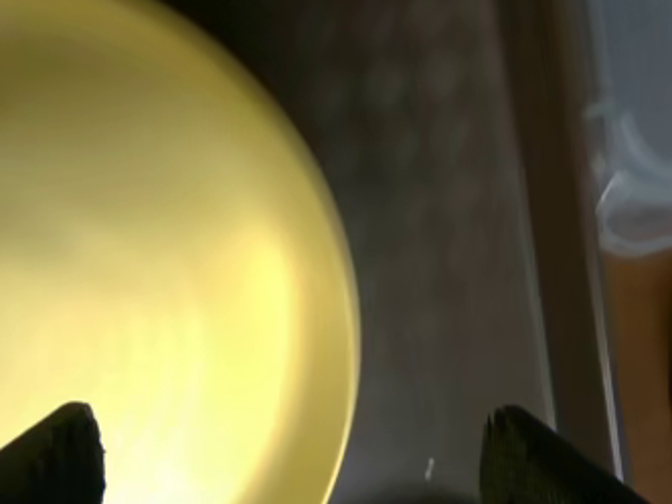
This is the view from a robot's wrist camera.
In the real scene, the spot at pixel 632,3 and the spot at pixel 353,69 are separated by 95 mm, point to point.
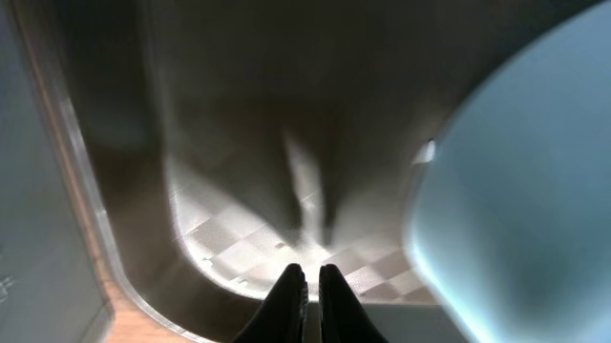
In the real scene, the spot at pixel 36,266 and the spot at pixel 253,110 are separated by 73 mm, point to point.
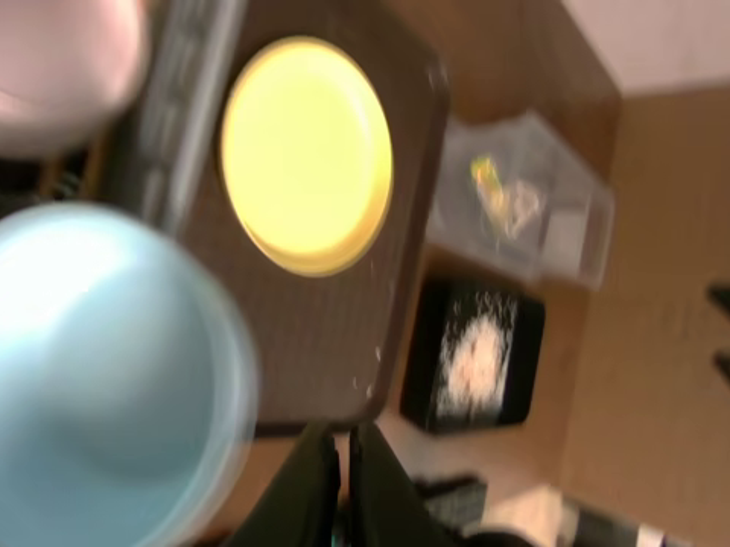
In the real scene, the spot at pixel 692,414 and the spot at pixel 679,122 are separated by 538 mm, point to point.
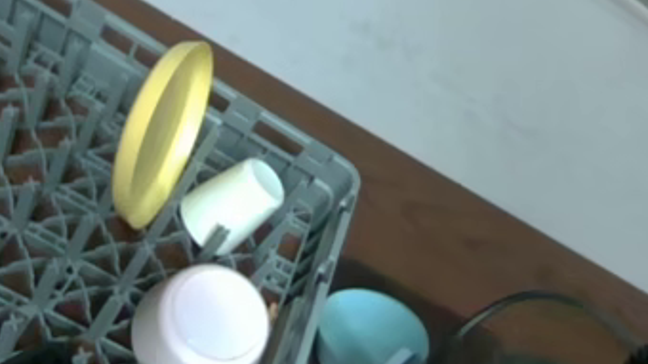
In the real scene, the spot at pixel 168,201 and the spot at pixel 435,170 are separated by 445 mm, point to point.
